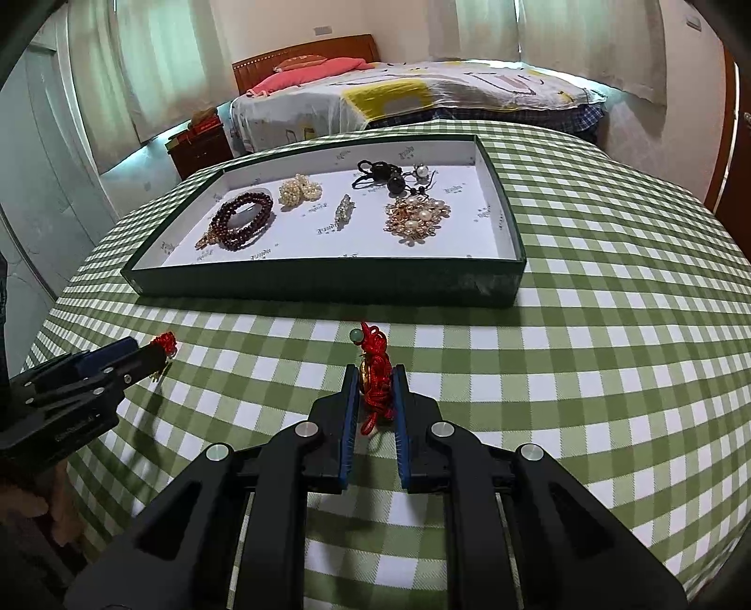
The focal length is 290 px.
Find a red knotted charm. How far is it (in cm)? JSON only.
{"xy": [376, 367], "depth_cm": 11.0}
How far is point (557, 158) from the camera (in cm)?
28.4
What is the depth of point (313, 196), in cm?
26.6
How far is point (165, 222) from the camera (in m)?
0.250
